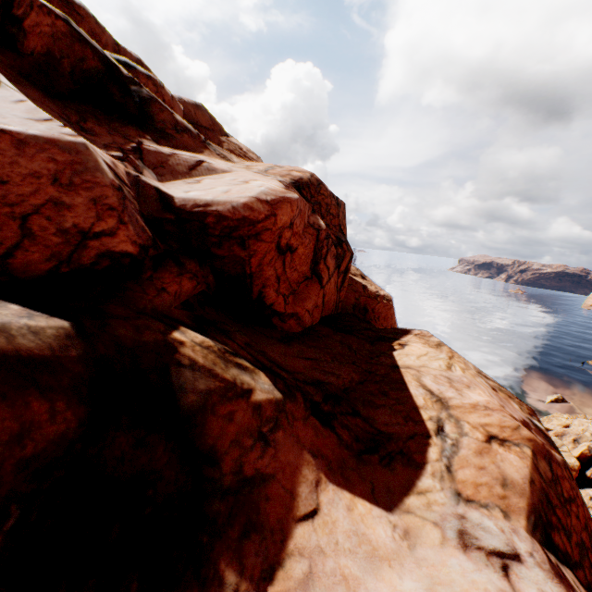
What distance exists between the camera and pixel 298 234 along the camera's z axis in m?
12.4

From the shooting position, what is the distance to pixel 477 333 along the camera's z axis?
238 feet

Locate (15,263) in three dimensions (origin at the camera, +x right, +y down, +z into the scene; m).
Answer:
(-6.29, -0.74, 6.63)

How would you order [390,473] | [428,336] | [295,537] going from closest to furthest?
[295,537]
[390,473]
[428,336]

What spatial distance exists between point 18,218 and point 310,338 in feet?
31.2

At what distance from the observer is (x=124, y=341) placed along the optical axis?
20.0 feet

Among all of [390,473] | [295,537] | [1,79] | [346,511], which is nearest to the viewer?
[295,537]

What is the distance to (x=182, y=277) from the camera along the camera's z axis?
9031 mm

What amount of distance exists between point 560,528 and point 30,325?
1224 centimetres

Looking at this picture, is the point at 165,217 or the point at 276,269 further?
the point at 276,269

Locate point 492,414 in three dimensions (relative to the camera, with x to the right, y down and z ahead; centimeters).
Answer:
(606, 367, 913)

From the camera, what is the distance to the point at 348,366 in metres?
10.9

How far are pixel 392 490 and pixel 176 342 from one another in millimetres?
6266

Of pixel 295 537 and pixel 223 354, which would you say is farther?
pixel 223 354

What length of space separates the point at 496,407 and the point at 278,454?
7211mm

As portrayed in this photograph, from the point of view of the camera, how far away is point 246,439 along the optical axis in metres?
6.59

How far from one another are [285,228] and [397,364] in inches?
264

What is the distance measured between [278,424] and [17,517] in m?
4.69

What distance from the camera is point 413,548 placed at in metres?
6.07

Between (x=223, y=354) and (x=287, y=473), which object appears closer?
(x=287, y=473)

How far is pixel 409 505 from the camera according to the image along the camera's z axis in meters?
6.87

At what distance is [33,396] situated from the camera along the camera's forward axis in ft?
14.1

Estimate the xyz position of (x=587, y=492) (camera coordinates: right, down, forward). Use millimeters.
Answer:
(23647, 15927, 23984)
